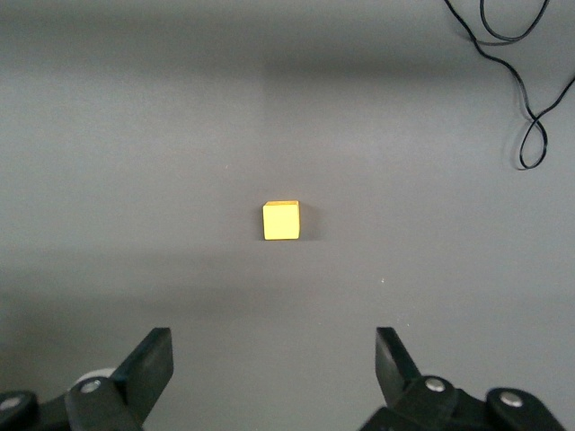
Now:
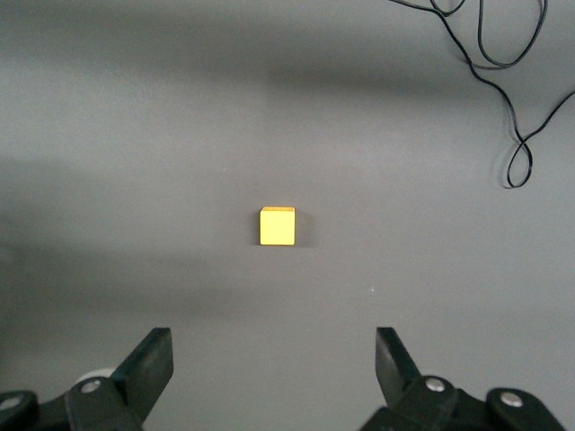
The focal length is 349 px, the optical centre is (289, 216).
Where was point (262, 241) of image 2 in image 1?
[267, 236]
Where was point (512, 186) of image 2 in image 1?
[526, 167]
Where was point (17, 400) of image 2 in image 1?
on the gripper
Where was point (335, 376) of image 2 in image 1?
[349, 370]
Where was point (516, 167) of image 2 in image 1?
[529, 147]
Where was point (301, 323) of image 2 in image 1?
[311, 317]
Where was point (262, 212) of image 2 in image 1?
[265, 207]
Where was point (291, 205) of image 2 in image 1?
[295, 198]
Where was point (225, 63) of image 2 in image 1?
[221, 59]
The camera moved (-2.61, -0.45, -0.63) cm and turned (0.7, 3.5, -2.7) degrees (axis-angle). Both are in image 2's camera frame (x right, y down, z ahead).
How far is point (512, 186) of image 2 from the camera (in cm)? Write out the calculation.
Same point in image 1: (526, 167)
Lens distortion: small
Corrected for the turn = (526, 167) rotated by (-0.7, -3.5, 2.7) degrees = (498, 183)
Disparity in x = 498 − 512 = -14 px
Pixels from centre = 498 − 289 = 209 px
Depth = (focal length × move right − pixels from centre × move ahead) ÷ disparity = (349 × (-2.61) − 209 × (-0.63)) ÷ (-14) = (-910.89 − (-131.67)) ÷ (-14) = -779.22 ÷ (-14) = 55.7 cm
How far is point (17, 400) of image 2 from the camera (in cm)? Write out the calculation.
Same point in image 1: it moves with the camera, so can't triangulate
Depth by eye ≈ 9.8 cm
